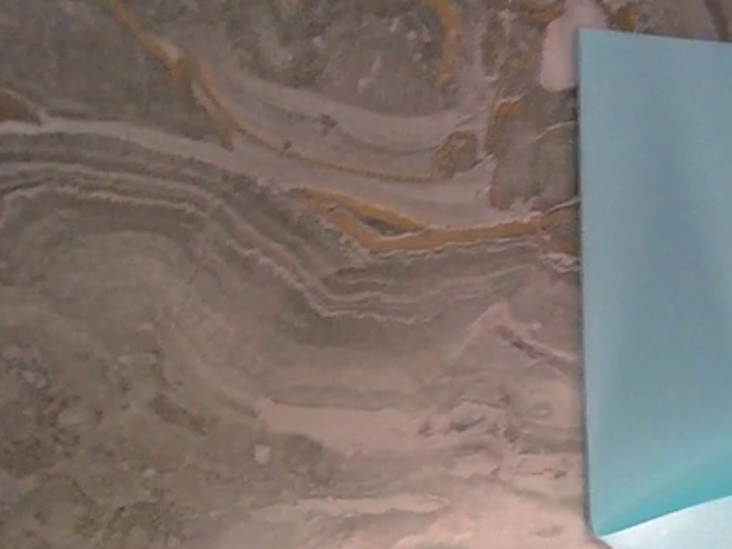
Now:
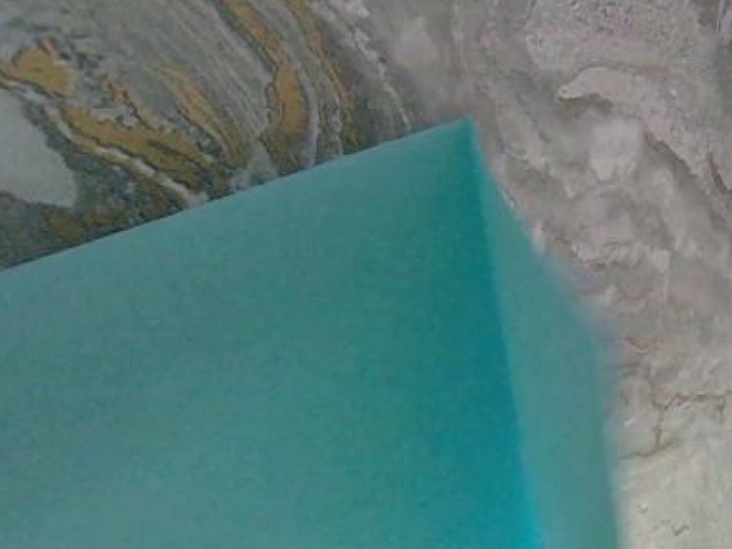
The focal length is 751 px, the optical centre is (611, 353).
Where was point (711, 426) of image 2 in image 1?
out of view
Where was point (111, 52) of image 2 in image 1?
[654, 14]
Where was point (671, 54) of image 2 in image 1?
out of view
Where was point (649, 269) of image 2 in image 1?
out of view
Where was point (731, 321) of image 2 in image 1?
out of view
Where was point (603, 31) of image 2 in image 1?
out of view
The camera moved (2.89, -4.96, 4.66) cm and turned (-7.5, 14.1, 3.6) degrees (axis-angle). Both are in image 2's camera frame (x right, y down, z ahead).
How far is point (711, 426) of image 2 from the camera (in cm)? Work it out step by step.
Same point in image 1: out of view, so can't triangulate
Estimated depth ≈ 28.3 cm
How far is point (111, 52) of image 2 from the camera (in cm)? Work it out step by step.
Same point in image 1: (654, 14)
Lens distortion: too large to triangulate
Estimated depth ≈ 9.0 cm
